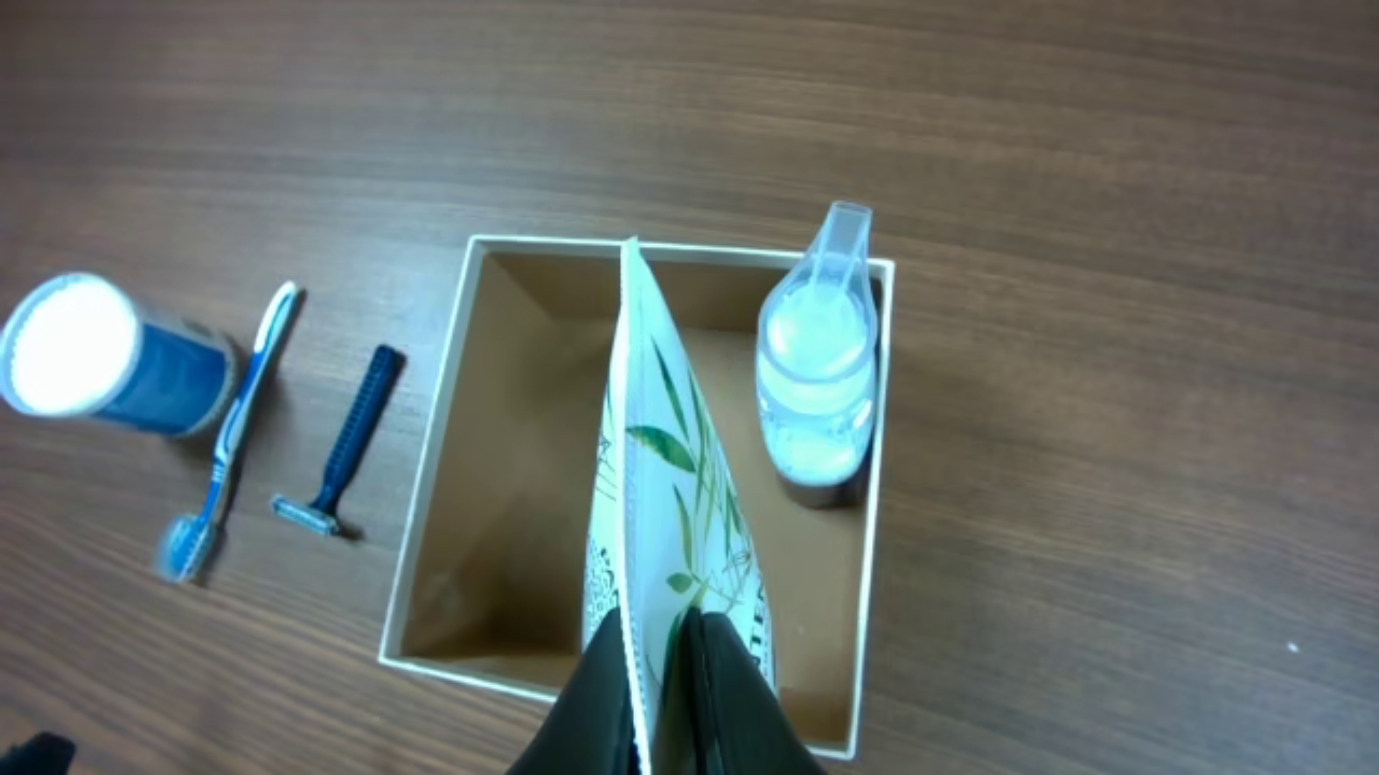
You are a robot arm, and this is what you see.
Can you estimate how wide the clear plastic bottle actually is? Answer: 34 millimetres
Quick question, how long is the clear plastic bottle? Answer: 88 millimetres
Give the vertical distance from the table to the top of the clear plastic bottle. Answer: 168 millimetres
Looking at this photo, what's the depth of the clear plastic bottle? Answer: 207 millimetres
